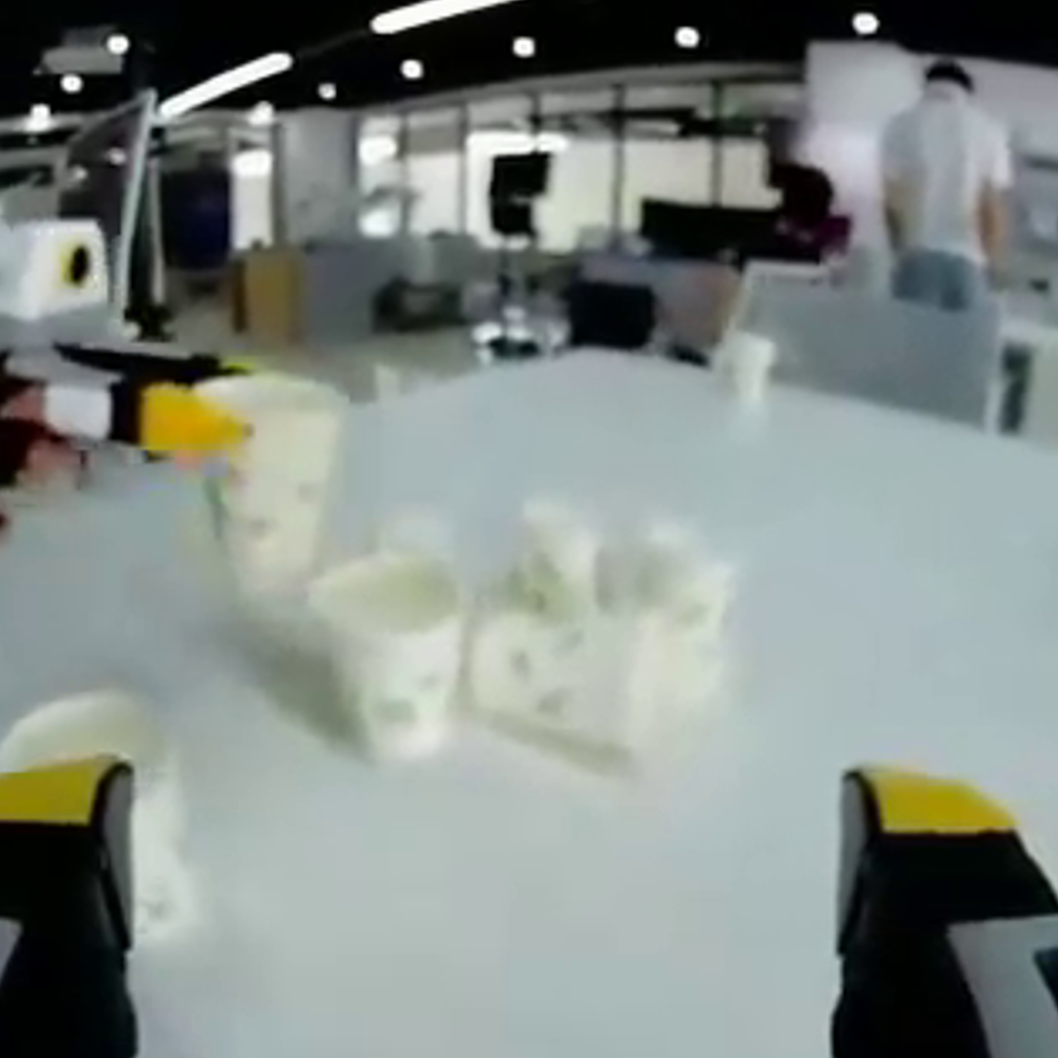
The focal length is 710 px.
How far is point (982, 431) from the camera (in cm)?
86.3
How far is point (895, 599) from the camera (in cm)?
45.4
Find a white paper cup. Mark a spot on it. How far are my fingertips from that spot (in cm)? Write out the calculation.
Where the fingertips would meet: at (537, 751), depth ≈ 12.8 cm
White paper cup: at (267, 485), depth ≈ 30.5 cm
Forward = object depth - fingertip depth = 30.5 - 12.8 = 17.7 cm
Right of the fingertips ≈ -10.4 cm
Down from the fingertips ≈ -4.5 cm
Distance = sqrt(forward^2 + right^2 + down^2) = sqrt(17.7^2 + (-10.4)^2 + (-4.5)^2) = 21.0 cm
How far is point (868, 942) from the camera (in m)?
0.065
